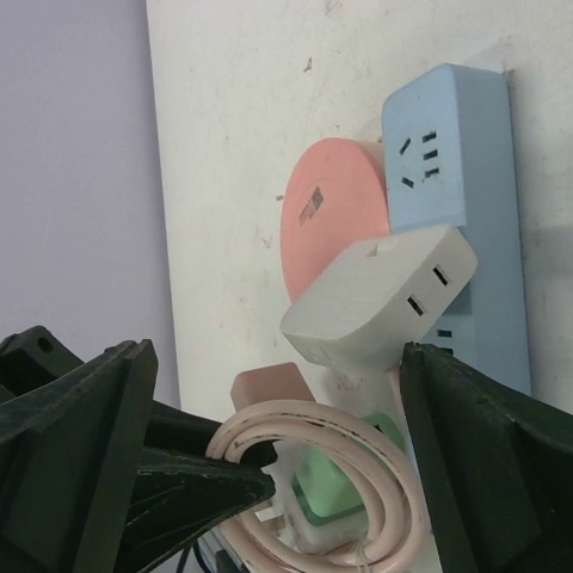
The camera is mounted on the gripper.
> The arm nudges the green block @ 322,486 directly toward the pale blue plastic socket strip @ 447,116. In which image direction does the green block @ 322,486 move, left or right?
Right
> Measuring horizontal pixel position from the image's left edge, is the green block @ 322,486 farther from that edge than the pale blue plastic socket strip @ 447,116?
No
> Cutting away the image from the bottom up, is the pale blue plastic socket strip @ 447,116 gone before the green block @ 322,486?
No
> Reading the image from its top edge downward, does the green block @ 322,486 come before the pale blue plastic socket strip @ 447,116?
No
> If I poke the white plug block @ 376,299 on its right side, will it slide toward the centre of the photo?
Yes
